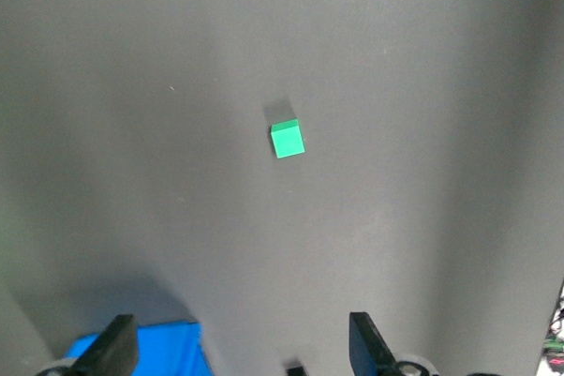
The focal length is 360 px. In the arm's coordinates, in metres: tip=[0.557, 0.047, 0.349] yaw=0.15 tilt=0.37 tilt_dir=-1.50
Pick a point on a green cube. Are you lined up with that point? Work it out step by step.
Green cube: at (288, 140)
Spot straight below the gripper: (266, 128)
Error right in the image ≈ 0.028 m
Error up in the image ≈ -0.008 m
Image right, in the arm's axes = (cos(yaw), sin(yaw)) = (cos(0.15), sin(0.15)) = (0.989, 0.149)
Image up, in the arm's axes = (-sin(yaw), cos(yaw)) = (-0.149, 0.989)
Move = error right · image right + error up · image up = 0.028 · (0.989, 0.149) + (-0.008) · (-0.149, 0.989) = (0.029, -0.004) m
New position = tip + move = (0.557, 0.047) + (0.029, -0.004) = (0.586, 0.043) m
Distance to move = √(0.029² + (-0.004)²) = 0.029 m
Lined up (within 0.02 m)? 0.029 ≥ 0.02, so no
